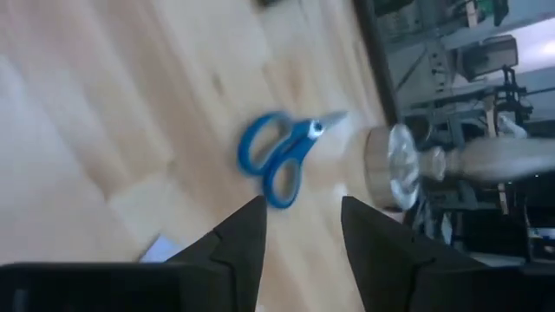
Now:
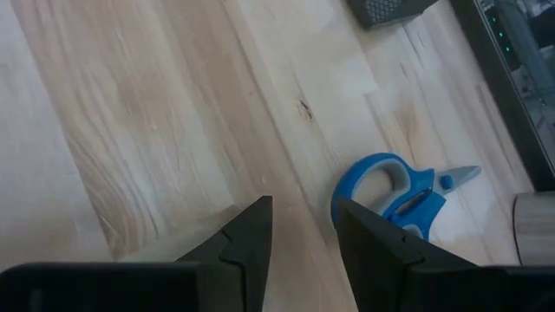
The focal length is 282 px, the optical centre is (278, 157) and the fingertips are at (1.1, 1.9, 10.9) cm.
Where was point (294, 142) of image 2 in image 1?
[211, 112]
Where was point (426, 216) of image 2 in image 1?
[302, 151]
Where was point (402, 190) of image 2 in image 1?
[286, 135]
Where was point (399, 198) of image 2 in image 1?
[283, 142]
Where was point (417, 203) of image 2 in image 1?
[296, 143]
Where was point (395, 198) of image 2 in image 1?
[280, 143]
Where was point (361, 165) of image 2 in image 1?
[257, 125]
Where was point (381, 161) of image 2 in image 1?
[272, 120]
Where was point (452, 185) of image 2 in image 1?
[323, 128]
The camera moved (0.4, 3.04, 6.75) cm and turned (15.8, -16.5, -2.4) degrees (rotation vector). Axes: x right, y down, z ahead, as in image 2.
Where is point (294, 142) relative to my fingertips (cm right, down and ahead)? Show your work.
Match in image 1: (211, 112)
Lens distortion: small
With the camera's turn undone = (211, 112) rotated by (-15.8, 16.5, 2.4) degrees = (294, 190)
Disparity in y = 190 − 142 = 48 px
Pixels from centre = 190 − 157 = 33 px
Depth = (focal length × move down − pixels from centre × move ahead) ÷ disparity = (282 × 3.04 − 33 × 6.75) ÷ 48 = (857.28 − 222.75) ÷ 48 = 634.53 ÷ 48 = 13.2 cm
Right of the camera = (x − centre x) × depth ÷ focal length = (294 − 278) × 13.2 ÷ 282 = 0.7 cm
Down from the camera = (y − centre y) × depth ÷ focal length = (142 − 157) × 13.2 ÷ 282 = -0.7 cm
From the fingertips = (right, down, depth) − fingertips = (0.7, -0.7, 13.2) − (1.1, 1.9, 10.9) = (-0.4, -2.6, 2.3) cm
Between the fingers? no
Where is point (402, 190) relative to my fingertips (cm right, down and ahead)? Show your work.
Match in image 1: (286, 135)
Lens distortion: small
With the camera's turn undone = (286, 135) rotated by (-15.8, 16.5, 2.4) degrees = (371, 217)
Disparity in x = 371 − 402 = -31 px
Pixels from centre = 371 − 278 = 93 px
Depth = (focal length × move right − pixels from centre × move ahead) ÷ disparity = (282 × 0.4 − 93 × 6.75) ÷ (-31) = (112.8 − 627.75) ÷ (-31) = -514.95 ÷ (-31) = 16.6 cm
Right of the camera = (x − centre x) × depth ÷ focal length = (402 − 278) × 16.6 ÷ 282 = 7.3 cm
Down from the camera = (y − centre y) × depth ÷ focal length = (190 − 157) × 16.6 ÷ 282 = 1.9 cm
From the fingertips = (right, down, depth) − fingertips = (7.3, 1.9, 16.6) − (1.1, 1.9, 10.9) = (6.2, 0.0, 5.7) cm
Between the fingers? no
